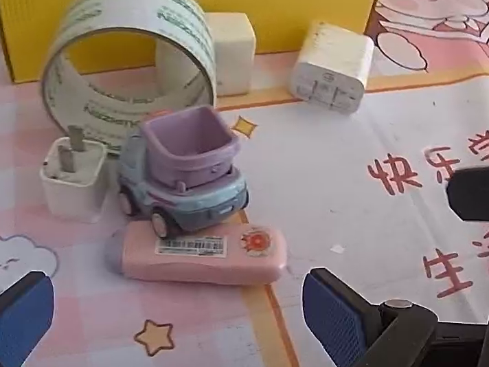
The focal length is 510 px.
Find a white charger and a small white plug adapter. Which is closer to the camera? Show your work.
White charger: at (330, 66), depth ≈ 28.3 cm
Small white plug adapter: at (74, 180), depth ≈ 22.0 cm
Comparison: 22.0 < 28.3
Closer to the camera: small white plug adapter
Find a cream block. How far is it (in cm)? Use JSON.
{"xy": [232, 51], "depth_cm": 28.0}
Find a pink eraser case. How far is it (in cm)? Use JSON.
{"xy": [202, 254], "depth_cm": 20.8}
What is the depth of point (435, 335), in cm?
8.5
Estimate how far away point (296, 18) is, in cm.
31.4
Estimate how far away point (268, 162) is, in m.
0.268
